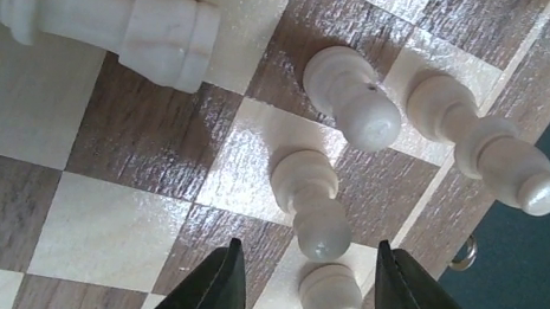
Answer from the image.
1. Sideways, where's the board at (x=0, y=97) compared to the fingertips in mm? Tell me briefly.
62 mm to the left to line up with the board at (x=0, y=97).
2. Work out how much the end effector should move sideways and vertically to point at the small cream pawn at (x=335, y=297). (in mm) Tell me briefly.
Move 6 mm to the right and 28 mm down.
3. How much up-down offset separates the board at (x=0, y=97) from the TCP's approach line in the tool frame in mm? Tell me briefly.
Around 34 mm up, I think.
